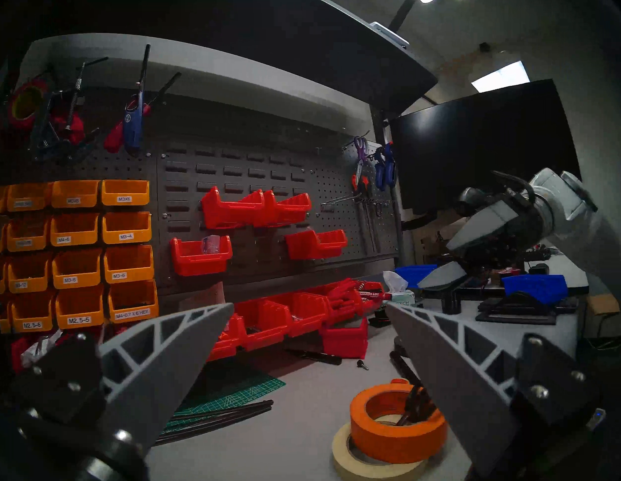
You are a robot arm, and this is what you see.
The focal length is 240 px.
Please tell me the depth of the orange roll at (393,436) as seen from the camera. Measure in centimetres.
It's 21.6cm away.

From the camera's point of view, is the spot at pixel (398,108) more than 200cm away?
No.

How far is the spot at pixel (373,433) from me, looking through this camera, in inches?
Estimated at 9.0in.

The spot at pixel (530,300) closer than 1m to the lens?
Yes.

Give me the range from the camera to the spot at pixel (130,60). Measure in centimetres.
It's 60.4cm away.

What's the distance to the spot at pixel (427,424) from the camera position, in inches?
It's 8.8in away.

